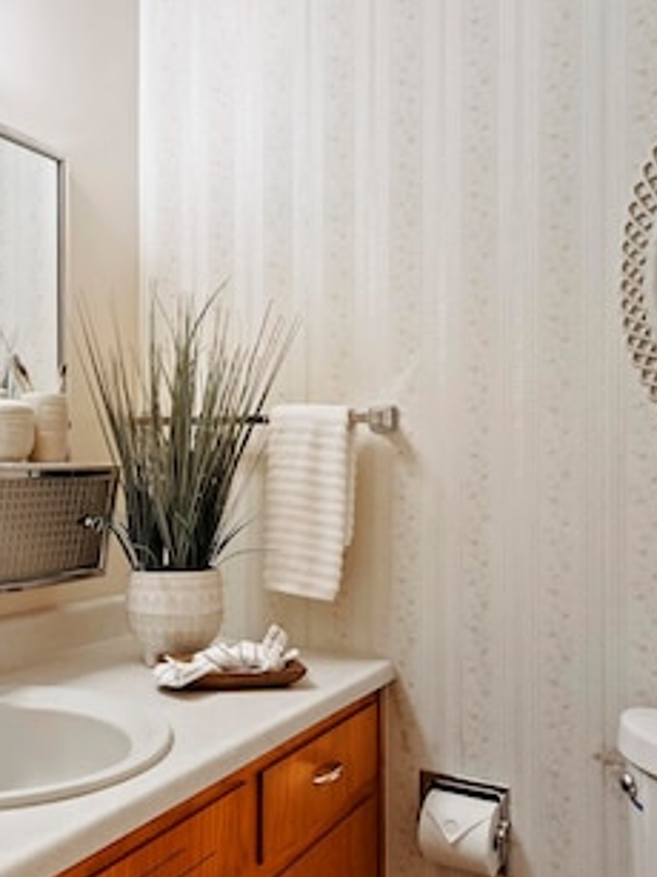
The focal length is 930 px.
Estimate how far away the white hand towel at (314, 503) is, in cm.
173.5
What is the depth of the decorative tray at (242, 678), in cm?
150.2
